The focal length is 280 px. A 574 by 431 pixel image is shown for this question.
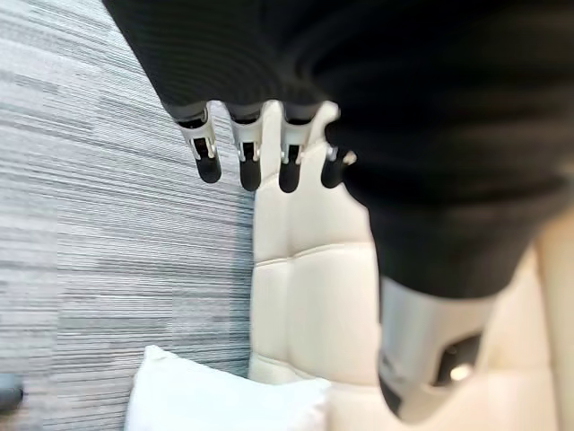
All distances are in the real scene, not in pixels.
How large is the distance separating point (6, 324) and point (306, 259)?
52.4cm

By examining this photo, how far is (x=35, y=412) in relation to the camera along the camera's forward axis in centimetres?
47.1

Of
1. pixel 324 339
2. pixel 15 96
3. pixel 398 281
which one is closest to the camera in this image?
pixel 398 281

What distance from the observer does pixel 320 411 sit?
0.38 meters

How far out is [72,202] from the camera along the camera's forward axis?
552 millimetres

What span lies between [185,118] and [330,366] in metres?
0.42

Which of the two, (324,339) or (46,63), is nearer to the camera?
(324,339)

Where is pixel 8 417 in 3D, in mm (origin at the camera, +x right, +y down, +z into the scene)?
(-469, 302, 451)

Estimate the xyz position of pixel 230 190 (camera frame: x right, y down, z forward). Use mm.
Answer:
(-165, -110, 731)

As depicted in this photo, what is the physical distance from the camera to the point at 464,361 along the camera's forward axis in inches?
2.71

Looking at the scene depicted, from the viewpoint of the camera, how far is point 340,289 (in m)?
0.45

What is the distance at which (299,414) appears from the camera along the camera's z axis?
376mm

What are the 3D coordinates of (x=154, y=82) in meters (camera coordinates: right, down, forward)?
(-0.039, -0.043, 0.079)

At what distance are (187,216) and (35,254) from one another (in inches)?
10.99

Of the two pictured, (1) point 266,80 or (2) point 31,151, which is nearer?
(1) point 266,80

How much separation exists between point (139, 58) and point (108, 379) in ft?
2.10

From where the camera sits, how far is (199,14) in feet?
0.18

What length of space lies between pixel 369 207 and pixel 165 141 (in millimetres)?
720

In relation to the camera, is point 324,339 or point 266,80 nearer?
point 266,80

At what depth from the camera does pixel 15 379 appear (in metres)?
0.47

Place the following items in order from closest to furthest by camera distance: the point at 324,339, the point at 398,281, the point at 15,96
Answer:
the point at 398,281 < the point at 324,339 < the point at 15,96

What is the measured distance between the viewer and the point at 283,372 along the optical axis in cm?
54.0

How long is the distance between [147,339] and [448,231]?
0.66 metres
